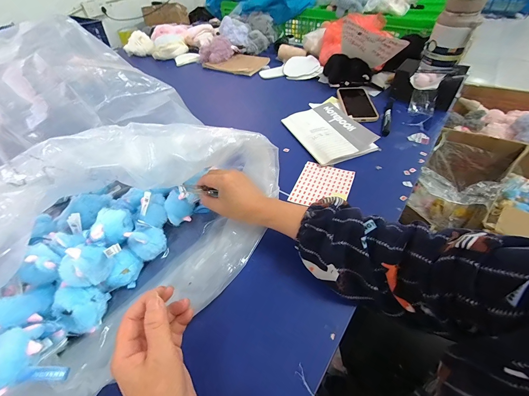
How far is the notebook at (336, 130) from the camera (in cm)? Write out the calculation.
Endpoints: (281, 119), (378, 149)
Physical size ≈ 24.0 cm
Size in the image = √((378 - 281)² + (149 - 119)²) = 102 px
Focal length ≈ 250 px
Depth = focal length × physical size / size in the image = 250 × 24.0 / 102 = 58.8 cm
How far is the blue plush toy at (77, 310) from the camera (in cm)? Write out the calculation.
Endpoints: (51, 309), (106, 309)
Physical size ≈ 7.0 cm
Size in the image = 106 - 51 = 55 px
Depth = focal length × physical size / size in the image = 250 × 7.0 / 55 = 31.8 cm
